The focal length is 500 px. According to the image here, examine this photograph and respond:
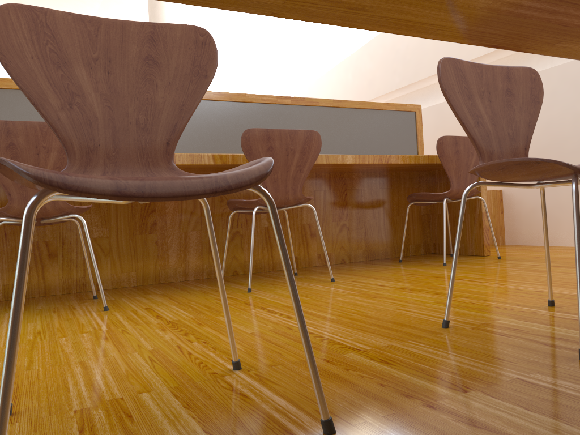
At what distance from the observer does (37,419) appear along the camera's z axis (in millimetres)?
805

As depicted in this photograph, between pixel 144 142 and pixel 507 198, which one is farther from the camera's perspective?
pixel 507 198

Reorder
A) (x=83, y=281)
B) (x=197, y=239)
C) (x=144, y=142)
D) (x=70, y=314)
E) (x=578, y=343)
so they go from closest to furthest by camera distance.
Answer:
(x=144, y=142) < (x=578, y=343) < (x=70, y=314) < (x=83, y=281) < (x=197, y=239)

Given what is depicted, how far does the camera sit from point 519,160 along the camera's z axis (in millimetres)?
1072

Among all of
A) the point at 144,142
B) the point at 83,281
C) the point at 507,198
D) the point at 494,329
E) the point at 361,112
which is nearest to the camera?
the point at 144,142

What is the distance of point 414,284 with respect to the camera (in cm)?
205

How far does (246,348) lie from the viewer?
3.88 ft

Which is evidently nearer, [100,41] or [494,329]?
[100,41]

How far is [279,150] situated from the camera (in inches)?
85.4

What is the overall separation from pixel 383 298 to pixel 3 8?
137 centimetres

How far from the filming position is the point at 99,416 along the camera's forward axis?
804mm

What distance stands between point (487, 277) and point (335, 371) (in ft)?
4.52

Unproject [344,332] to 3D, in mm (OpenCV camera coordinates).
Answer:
(137, 293, 1277)

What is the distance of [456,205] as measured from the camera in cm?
319

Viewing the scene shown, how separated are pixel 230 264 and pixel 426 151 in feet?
8.14

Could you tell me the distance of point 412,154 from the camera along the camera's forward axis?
341cm

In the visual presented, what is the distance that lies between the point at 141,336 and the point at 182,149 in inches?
59.2

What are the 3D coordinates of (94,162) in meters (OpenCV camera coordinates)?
(-0.34, -0.09, 0.86)

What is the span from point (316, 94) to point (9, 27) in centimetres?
552

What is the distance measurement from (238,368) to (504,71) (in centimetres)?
106

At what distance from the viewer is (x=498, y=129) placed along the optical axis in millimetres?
1337

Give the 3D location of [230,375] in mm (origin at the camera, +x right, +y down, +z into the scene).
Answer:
(-115, 308, 976)

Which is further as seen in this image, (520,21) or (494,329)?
(494,329)
